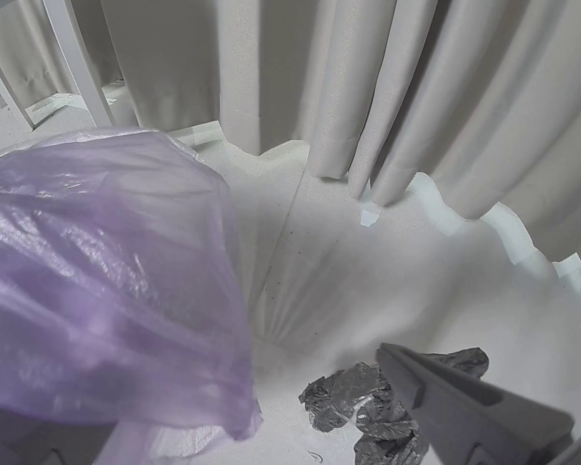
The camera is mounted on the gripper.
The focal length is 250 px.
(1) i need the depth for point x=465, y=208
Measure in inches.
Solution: 15.6 inches
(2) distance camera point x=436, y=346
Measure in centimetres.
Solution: 31.1 centimetres
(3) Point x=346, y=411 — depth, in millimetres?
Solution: 182 millimetres
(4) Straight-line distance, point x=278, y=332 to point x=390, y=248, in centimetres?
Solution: 21.3 centimetres
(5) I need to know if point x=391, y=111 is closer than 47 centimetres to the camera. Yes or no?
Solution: yes
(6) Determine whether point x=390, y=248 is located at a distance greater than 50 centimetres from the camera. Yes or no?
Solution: no
